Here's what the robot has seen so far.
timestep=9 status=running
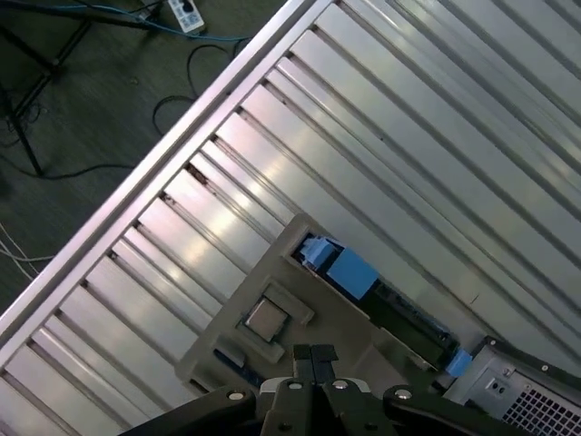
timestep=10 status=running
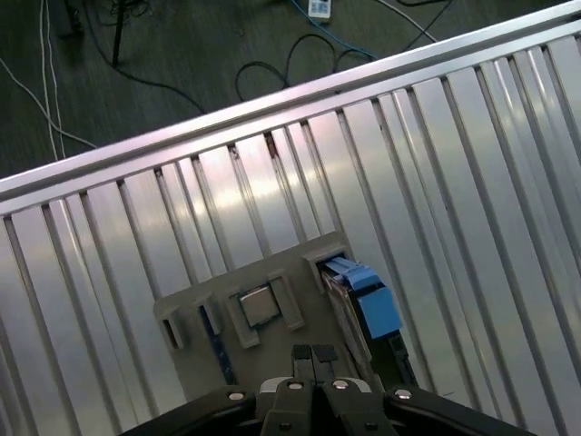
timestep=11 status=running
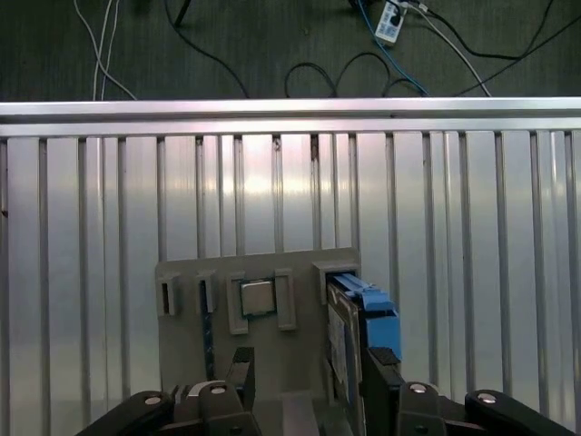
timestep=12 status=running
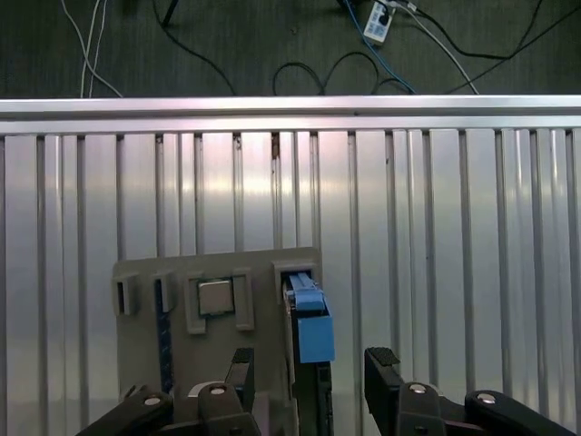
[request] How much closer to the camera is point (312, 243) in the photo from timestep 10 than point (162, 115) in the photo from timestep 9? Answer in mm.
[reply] 843
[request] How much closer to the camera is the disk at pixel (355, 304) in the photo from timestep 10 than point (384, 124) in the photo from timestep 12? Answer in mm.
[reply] 162
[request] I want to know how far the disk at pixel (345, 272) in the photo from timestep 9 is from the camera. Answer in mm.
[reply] 216
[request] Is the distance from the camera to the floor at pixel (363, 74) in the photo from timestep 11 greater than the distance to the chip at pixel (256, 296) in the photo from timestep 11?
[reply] yes
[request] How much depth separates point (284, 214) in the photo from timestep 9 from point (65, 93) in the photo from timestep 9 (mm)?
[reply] 822
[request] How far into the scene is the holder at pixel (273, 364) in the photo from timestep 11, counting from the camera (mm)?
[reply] 362
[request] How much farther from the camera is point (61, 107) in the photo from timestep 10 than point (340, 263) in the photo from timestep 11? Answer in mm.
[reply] 852
